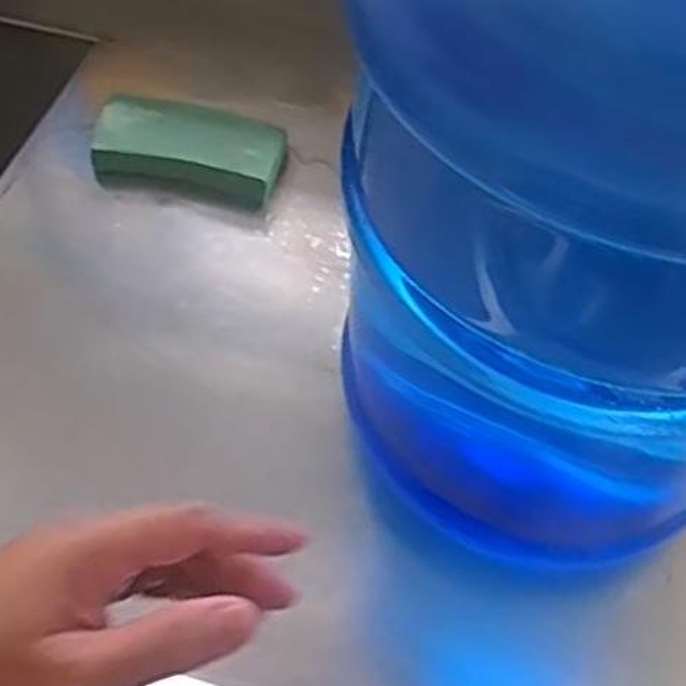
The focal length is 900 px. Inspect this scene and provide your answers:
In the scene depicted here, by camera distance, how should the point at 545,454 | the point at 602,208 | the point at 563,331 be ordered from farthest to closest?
the point at 545,454 → the point at 563,331 → the point at 602,208

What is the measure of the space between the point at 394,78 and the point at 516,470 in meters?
0.29

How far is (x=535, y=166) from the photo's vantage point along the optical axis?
30.9cm

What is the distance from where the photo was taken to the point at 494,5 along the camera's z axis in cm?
28.8

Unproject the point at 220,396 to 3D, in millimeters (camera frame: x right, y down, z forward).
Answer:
(-85, 36, 635)

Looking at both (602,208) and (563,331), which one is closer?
(602,208)

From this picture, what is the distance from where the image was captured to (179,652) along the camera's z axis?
32.1 cm

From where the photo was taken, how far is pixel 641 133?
298mm

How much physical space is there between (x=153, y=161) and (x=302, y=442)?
262 mm

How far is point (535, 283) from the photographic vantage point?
401 millimetres

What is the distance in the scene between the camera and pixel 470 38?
0.29m

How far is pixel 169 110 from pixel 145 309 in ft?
0.57

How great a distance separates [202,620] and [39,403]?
0.34 metres

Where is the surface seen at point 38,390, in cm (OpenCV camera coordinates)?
(-20.6, 3.1, 62.4)

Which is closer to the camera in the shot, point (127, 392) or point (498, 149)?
point (498, 149)

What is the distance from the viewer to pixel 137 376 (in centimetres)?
63.7

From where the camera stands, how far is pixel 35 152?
0.72 metres

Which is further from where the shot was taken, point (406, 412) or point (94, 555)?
point (406, 412)

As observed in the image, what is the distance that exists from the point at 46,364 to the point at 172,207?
157 mm

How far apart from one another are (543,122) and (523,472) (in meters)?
0.27

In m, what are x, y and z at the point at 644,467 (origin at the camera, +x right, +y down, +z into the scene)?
(0.168, 0.068, 0.494)

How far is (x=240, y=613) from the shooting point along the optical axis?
327 mm

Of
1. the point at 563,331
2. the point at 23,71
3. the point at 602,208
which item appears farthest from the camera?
the point at 23,71
